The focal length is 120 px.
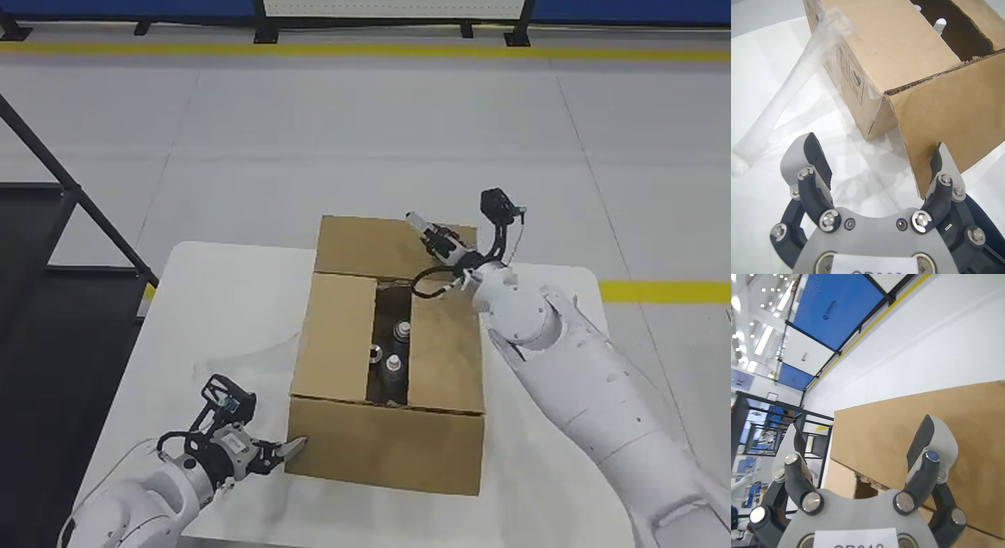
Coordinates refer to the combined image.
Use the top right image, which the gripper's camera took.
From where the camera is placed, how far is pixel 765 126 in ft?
0.80

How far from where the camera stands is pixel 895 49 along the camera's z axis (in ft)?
0.39

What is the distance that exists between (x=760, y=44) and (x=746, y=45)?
33mm

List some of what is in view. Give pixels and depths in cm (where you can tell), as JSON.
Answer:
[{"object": "cropped label", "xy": [873, 264]}, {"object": "box", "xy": [910, 59], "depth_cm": 11.9}]

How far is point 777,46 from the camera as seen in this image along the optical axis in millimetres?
293

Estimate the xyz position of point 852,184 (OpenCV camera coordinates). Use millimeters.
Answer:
(-28, 88, 229)

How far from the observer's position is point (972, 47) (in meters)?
0.18

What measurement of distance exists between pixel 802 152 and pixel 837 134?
168 millimetres

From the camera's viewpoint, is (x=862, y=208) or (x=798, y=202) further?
(x=862, y=208)

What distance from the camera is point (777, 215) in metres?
0.20

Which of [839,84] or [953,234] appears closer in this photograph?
[953,234]

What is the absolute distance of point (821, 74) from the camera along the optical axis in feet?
0.94

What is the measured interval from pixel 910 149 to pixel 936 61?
9.8cm

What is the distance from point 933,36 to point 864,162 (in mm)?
216

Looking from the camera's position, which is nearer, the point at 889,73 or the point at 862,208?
the point at 889,73

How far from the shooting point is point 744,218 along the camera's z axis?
19.7 centimetres

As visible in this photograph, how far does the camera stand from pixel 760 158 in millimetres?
226

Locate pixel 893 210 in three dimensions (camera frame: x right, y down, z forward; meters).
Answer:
(0.046, 0.135, 0.223)
